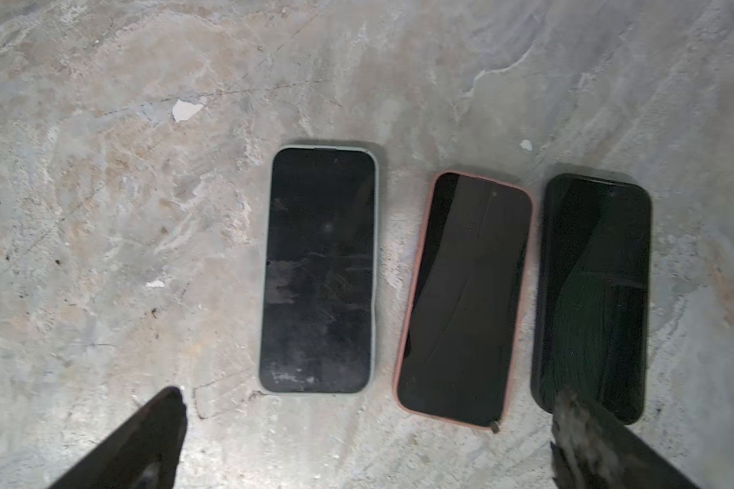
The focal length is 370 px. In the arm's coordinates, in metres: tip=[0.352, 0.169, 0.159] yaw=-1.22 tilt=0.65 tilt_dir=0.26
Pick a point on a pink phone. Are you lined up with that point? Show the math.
Pink phone: pixel (463, 299)
Where the gripper would land, going straight down: (346, 323)
Error right in the image ~ 0.075 m
Error up in the image ~ 0.014 m
Image right, in the arm's axes = (cos(yaw), sin(yaw)) = (cos(-1.22), sin(-1.22)) = (0.344, -0.939)
Image up, in the arm's axes = (-sin(yaw), cos(yaw)) = (0.939, 0.344)
Move = error right * image right + error up * image up = 0.075 * (0.344, -0.939) + 0.014 * (0.939, 0.344) = (0.039, -0.066) m
New position = tip + move = (0.352, 0.169) + (0.039, -0.066) = (0.391, 0.103) m
Length of the move = sqrt(0.039**2 + (-0.066)**2) = 0.077 m
Lined up (within 0.02 m)? 0.077 >= 0.02, so no
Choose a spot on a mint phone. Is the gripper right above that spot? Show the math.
Mint phone: pixel (318, 271)
Where the gripper would land, going straight down: (346, 323)
Error right in the image ~ -0.019 m
Error up in the image ~ 0.030 m
Image right, in the arm's axes = (cos(yaw), sin(yaw)) = (cos(-1.22), sin(-1.22)) = (0.344, -0.939)
Image up, in the arm's axes = (-sin(yaw), cos(yaw)) = (0.939, 0.344)
Move = error right * image right + error up * image up = -0.019 * (0.344, -0.939) + 0.030 * (0.939, 0.344) = (0.022, 0.028) m
New position = tip + move = (0.352, 0.169) + (0.022, 0.028) = (0.374, 0.197) m
Length of the move = sqrt(0.022**2 + 0.028**2) = 0.036 m
Lined up (within 0.02 m)? 0.036 >= 0.02, so no
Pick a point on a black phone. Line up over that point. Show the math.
Black phone: pixel (592, 296)
Where the gripper would land, going straight down: (346, 323)
Error right in the image ~ 0.163 m
Error up in the image ~ 0.015 m
Image right, in the arm's axes = (cos(yaw), sin(yaw)) = (cos(-1.22), sin(-1.22)) = (0.344, -0.939)
Image up, in the arm's axes = (-sin(yaw), cos(yaw)) = (0.939, 0.344)
Move = error right * image right + error up * image up = 0.163 * (0.344, -0.939) + 0.015 * (0.939, 0.344) = (0.070, -0.148) m
New position = tip + move = (0.352, 0.169) + (0.070, -0.148) = (0.422, 0.021) m
Length of the move = sqrt(0.070**2 + (-0.148)**2) = 0.164 m
Lined up already (within 0.02 m)? 0.164 >= 0.02, so no
